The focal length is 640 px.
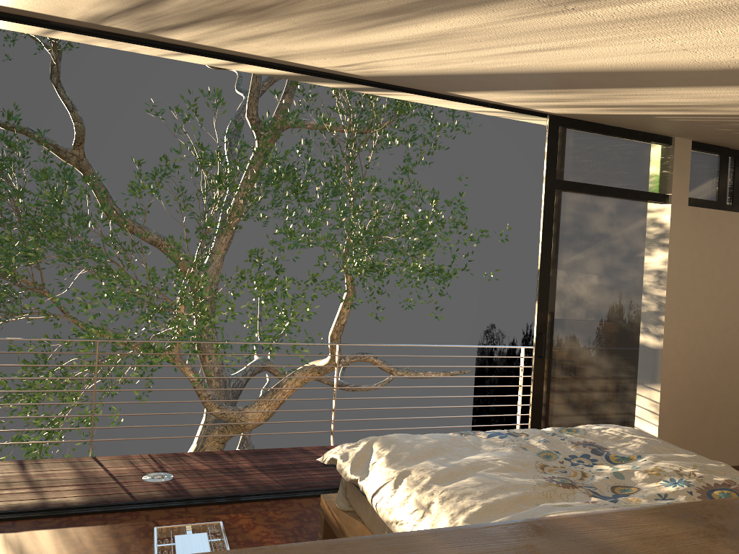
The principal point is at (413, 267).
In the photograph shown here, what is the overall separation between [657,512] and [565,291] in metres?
3.40

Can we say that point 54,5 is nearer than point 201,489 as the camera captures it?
Yes

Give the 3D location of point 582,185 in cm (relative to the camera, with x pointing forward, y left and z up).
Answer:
(443, -117, 57)

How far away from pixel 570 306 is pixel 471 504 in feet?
8.28

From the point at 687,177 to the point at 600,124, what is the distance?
844mm

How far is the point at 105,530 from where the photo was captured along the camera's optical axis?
3.11 meters

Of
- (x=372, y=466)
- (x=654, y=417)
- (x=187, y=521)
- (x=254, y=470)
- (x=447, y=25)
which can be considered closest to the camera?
(x=447, y=25)

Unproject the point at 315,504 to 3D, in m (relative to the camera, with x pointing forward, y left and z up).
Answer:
(3.62, 0.56, -1.35)

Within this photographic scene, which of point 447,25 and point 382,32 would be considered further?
point 382,32

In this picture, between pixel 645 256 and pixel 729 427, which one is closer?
pixel 645 256

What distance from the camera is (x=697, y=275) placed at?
4812mm

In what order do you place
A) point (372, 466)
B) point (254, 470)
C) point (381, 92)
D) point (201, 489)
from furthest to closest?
point (381, 92)
point (254, 470)
point (201, 489)
point (372, 466)

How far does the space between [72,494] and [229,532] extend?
103 cm

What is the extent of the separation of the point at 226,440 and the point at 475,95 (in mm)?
9823

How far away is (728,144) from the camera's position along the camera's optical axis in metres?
4.76

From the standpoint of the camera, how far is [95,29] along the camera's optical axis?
10.7ft

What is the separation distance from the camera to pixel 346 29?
2545 mm

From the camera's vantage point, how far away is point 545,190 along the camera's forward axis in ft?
14.2

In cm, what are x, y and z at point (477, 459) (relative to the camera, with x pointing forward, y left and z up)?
(258, -25, -78)

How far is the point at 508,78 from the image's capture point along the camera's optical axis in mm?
3183

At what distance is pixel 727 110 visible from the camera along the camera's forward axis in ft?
10.8

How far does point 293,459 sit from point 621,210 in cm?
290

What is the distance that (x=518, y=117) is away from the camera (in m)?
4.90
